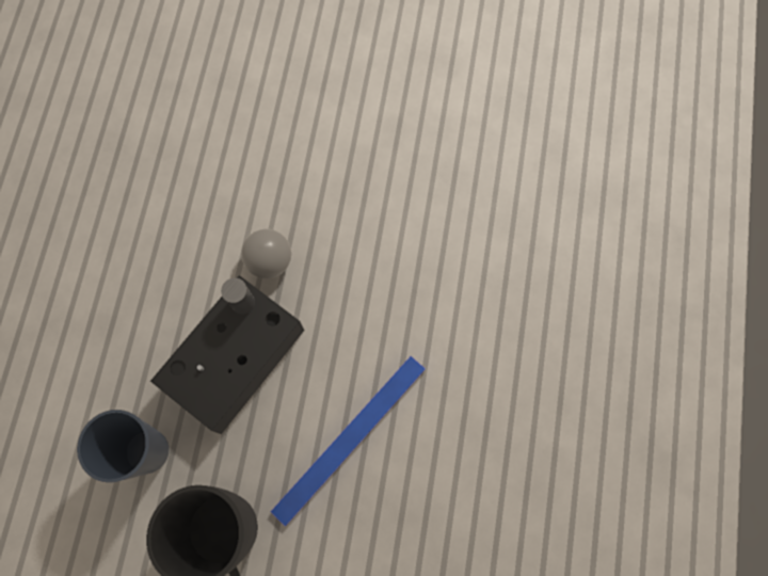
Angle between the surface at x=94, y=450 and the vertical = 6°
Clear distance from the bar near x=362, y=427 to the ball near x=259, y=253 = 0.171 m
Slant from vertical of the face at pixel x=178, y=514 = 4°
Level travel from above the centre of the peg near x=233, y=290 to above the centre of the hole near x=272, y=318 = 0.037 m
